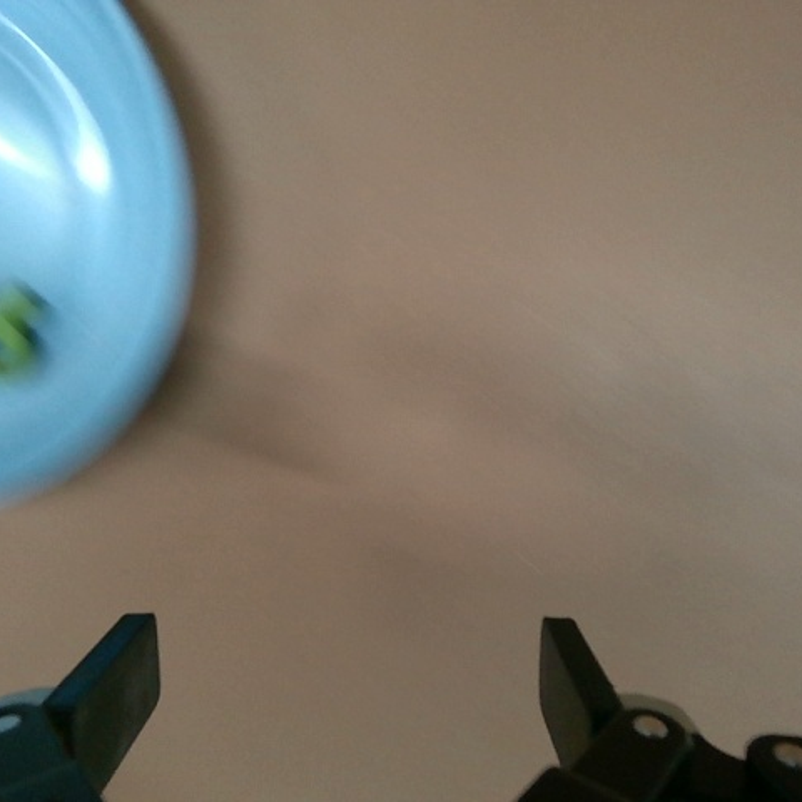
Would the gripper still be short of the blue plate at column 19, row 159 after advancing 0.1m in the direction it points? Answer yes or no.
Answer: no
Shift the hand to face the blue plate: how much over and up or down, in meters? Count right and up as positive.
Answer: (-0.11, 0.14)
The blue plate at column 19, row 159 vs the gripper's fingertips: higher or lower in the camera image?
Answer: higher
